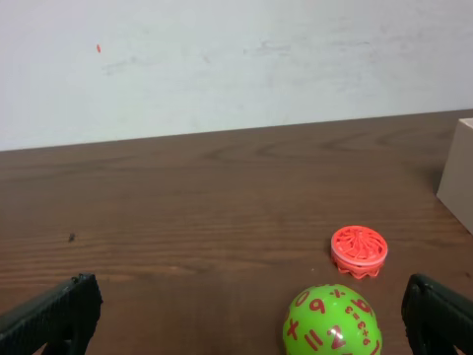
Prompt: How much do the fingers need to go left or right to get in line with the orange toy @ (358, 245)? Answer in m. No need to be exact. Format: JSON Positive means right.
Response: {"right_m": 0.11}

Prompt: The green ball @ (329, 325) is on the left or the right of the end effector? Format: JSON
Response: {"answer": "right"}

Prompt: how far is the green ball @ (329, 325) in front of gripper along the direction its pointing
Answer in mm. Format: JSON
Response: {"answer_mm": 66}

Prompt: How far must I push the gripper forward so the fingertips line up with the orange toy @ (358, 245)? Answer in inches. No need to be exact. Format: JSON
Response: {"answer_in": 7}

